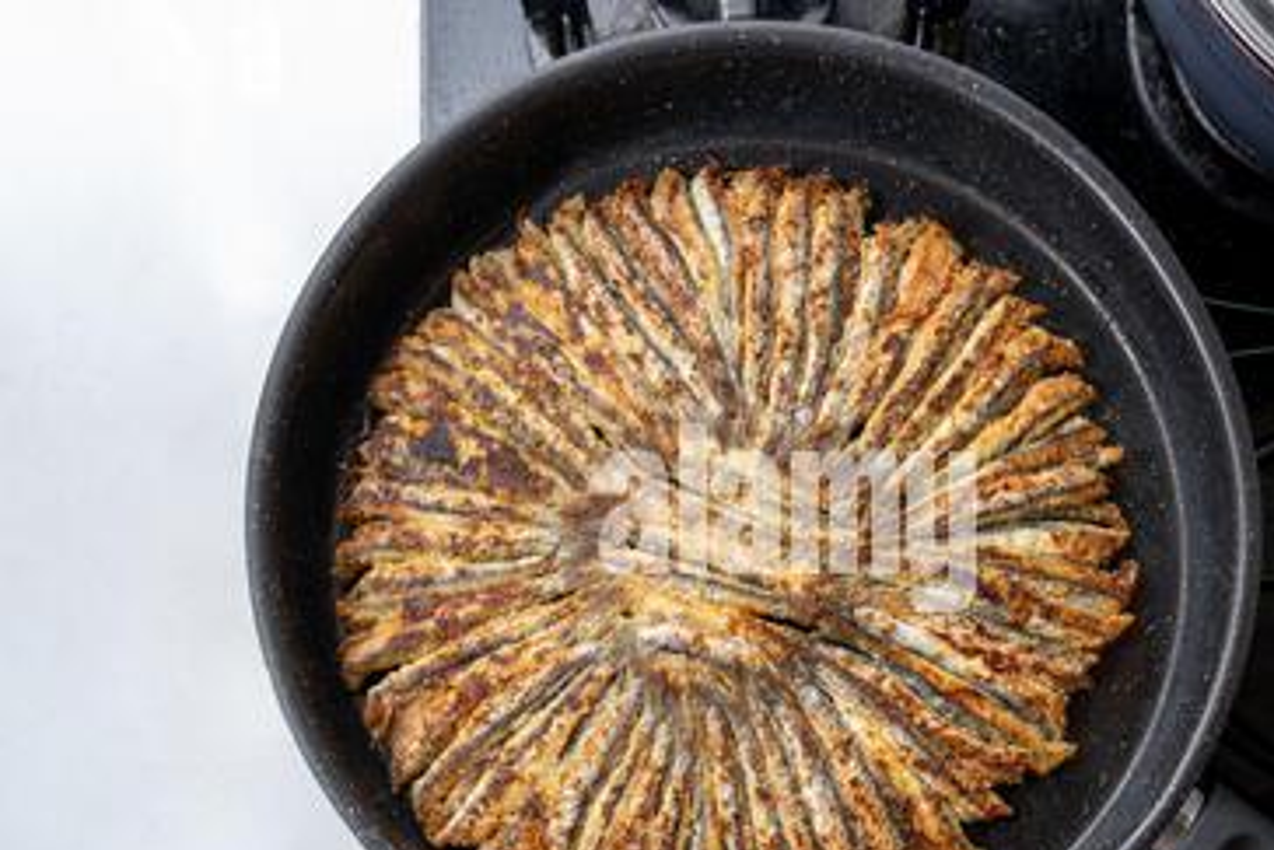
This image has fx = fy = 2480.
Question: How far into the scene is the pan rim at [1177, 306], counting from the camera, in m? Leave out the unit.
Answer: 0.679

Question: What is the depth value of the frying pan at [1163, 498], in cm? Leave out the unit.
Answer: 71.2

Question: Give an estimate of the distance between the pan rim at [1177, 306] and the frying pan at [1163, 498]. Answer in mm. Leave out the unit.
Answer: 62

